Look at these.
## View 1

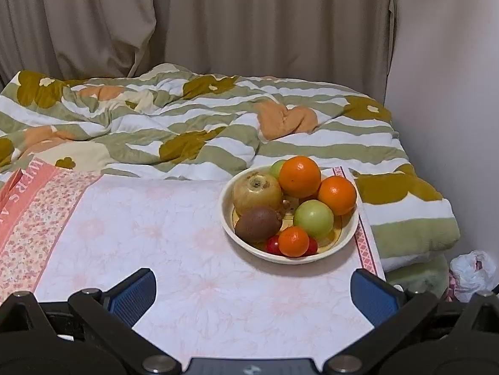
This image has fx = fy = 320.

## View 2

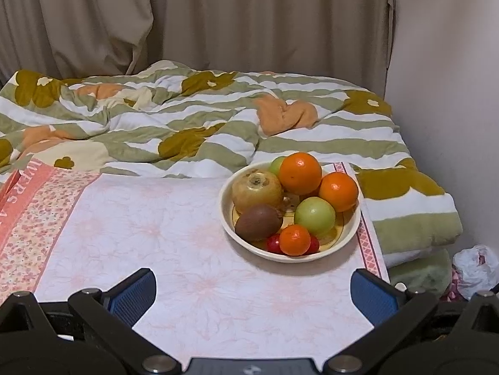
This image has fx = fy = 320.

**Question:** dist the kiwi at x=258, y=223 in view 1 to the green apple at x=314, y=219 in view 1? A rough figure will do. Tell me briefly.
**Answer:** My estimate is 73 mm.

